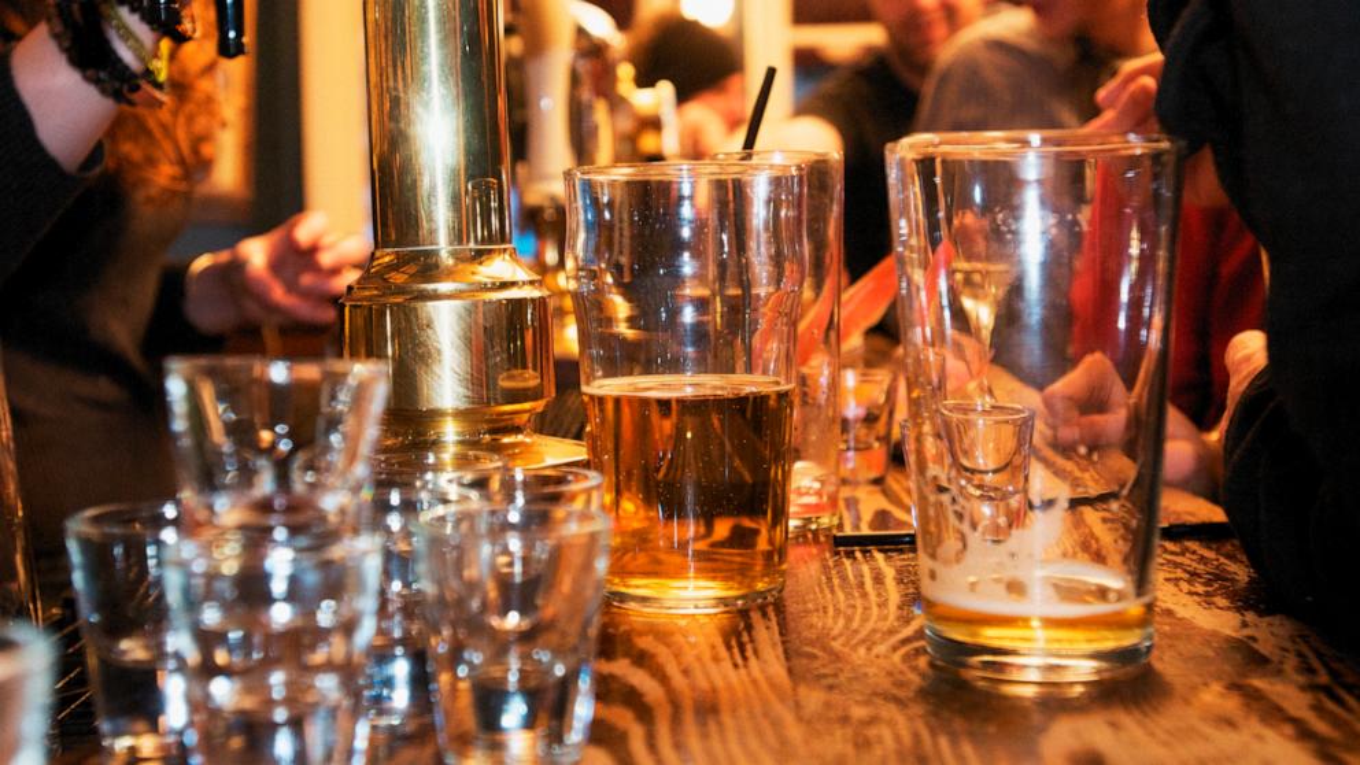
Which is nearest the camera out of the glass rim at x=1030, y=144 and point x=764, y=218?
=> the glass rim at x=1030, y=144
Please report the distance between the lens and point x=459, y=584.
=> 62.3 cm
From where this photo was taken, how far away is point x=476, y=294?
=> 79.2 cm
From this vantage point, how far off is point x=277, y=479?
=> 63.6 cm
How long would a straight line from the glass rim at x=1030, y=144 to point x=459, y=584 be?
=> 21.9 cm
